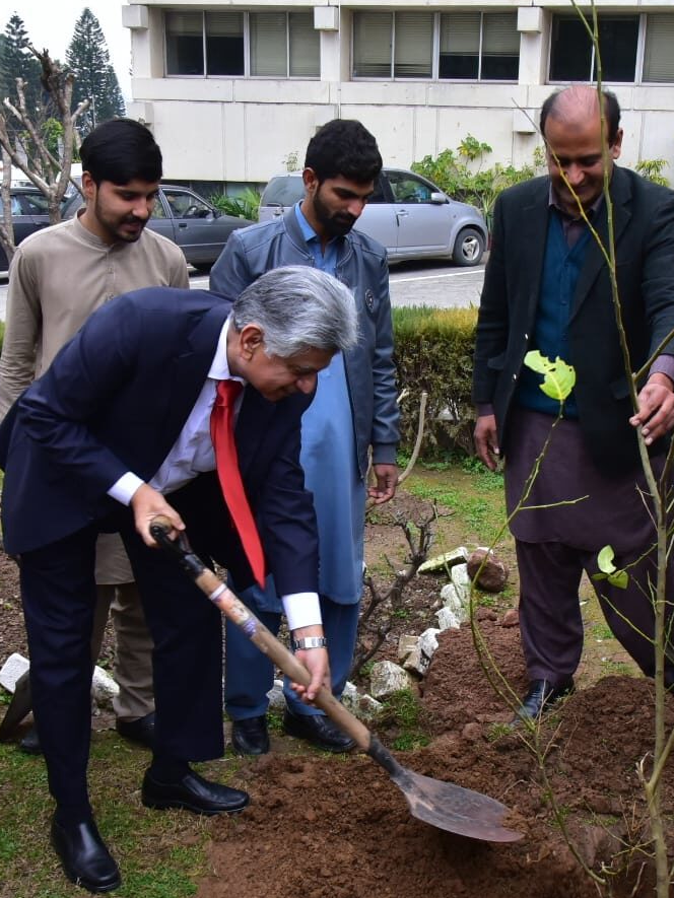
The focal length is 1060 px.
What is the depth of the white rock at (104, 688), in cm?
377.1
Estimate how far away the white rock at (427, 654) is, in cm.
419.1
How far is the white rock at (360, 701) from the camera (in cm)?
375.6
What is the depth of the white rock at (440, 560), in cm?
509.2
